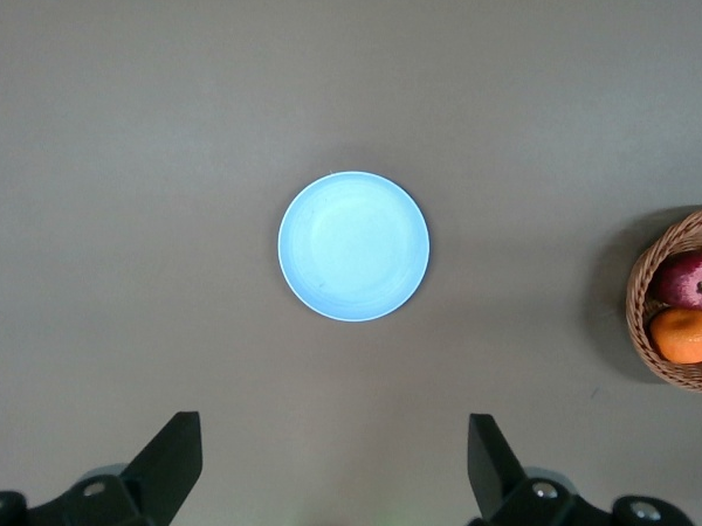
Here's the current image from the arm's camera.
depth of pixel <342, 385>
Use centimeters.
65.7 cm.
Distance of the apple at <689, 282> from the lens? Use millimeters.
523 mm.
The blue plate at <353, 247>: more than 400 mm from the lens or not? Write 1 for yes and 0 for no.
1
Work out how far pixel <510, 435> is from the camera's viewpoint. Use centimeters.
65.8 cm.
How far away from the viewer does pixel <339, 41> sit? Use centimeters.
57.7 cm.
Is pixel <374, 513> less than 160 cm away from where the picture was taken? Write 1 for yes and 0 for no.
1
